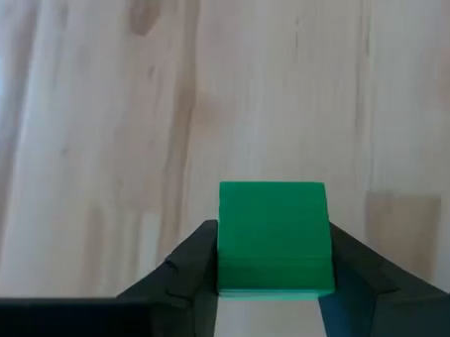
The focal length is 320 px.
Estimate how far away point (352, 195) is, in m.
0.141
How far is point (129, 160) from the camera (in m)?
0.161
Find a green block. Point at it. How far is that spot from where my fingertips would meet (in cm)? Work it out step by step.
Where the fingertips would meet: at (267, 237), depth ≈ 11.0 cm
Green block: at (273, 231), depth ≈ 8.0 cm
Forward = object depth - fingertip depth = 8.0 - 11.0 = -3.0 cm
Right of the fingertips ≈ -0.1 cm
Down from the fingertips ≈ -0.7 cm
Total distance = sqrt(forward^2 + right^2 + down^2) = sqrt((-3.0)^2 + (-0.1)^2 + (-0.7)^2) = 3.1 cm
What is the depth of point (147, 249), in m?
0.154
